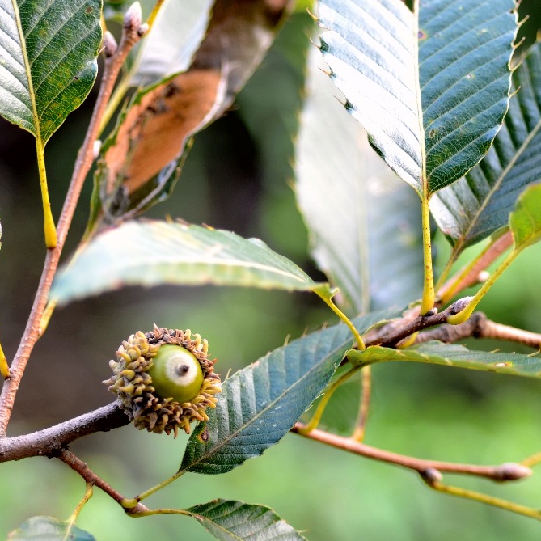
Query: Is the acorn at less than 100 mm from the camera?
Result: No.
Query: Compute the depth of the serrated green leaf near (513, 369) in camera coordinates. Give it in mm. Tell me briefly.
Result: Estimated at 206 mm.
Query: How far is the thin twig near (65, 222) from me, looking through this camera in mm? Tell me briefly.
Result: 235 mm, roughly.
